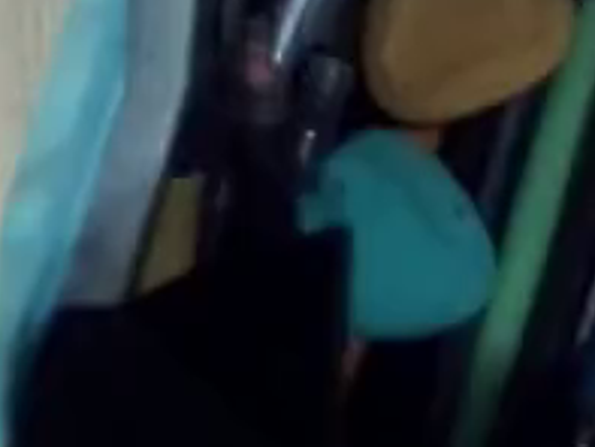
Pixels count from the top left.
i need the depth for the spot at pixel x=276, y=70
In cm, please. 20.5
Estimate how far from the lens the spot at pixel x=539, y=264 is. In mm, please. 217
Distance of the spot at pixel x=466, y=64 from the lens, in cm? 20.6
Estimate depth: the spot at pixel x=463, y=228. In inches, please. 8.4
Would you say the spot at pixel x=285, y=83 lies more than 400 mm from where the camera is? No.
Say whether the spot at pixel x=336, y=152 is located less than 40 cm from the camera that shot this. Yes.
